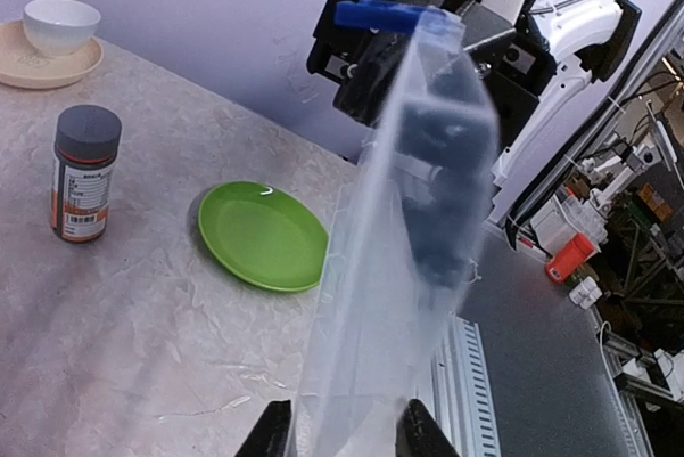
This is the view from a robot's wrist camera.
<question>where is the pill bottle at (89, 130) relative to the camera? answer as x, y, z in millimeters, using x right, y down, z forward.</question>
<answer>[-178, -62, 244]</answer>
